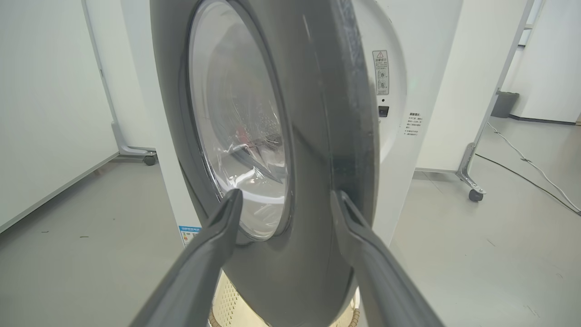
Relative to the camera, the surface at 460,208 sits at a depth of 87.7 cm.
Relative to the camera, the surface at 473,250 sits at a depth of 67.8 cm.
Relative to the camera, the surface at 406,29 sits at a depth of 33.9 cm.
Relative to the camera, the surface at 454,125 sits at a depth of 93.9 cm.
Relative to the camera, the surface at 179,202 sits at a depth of 51.7 cm.
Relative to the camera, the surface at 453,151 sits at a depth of 99.5 cm.
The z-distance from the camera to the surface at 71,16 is 70.7 cm.
